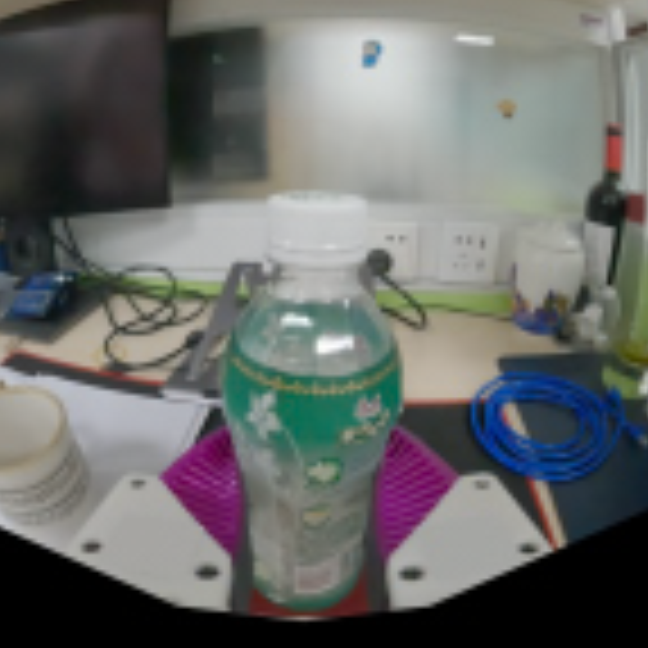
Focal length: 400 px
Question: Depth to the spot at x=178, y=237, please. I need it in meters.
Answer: about 0.547 m

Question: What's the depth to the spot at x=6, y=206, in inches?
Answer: about 16.6 in

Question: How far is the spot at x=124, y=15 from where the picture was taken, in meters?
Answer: about 0.344 m

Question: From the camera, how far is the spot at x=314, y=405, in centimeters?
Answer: about 9.9 cm

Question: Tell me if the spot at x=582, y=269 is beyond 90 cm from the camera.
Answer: no

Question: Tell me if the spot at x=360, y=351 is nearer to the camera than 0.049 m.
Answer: no

